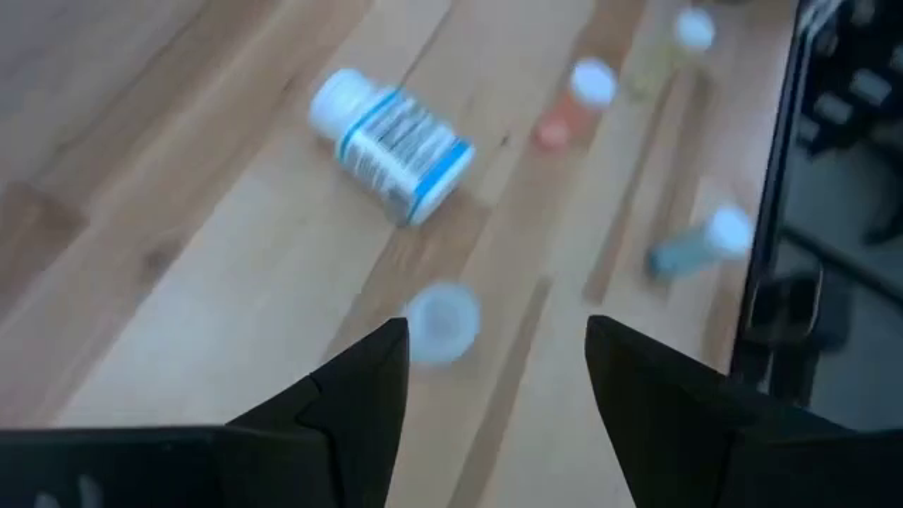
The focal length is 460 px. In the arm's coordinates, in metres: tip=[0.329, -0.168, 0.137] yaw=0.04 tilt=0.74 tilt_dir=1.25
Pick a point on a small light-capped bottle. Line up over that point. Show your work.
Small light-capped bottle: pixel (440, 323)
Where the gripper would land: (391, 382)
Offset right in the image ≈ 0.010 m
Offset up in the image ≈ 0.020 m
Image right, in the arm's axes = (cos(yaw), sin(yaw)) = (cos(0.04), sin(0.04)) = (0.999, 0.040)
Image up, in the arm's axes = (-sin(yaw), cos(yaw)) = (-0.040, 0.999)
Move = offset right · image right + offset up · image up = 0.010 · (0.999, 0.040) + 0.020 · (-0.040, 0.999) = (0.009, 0.020) m
New position = tip + move = (0.329, -0.168) + (0.009, 0.020) = (0.338, -0.148) m
Length of the move = √(0.009² + 0.020²) = 0.022 m
Already lined up (within 0.02 m)? 0.022 ≥ 0.02, so no
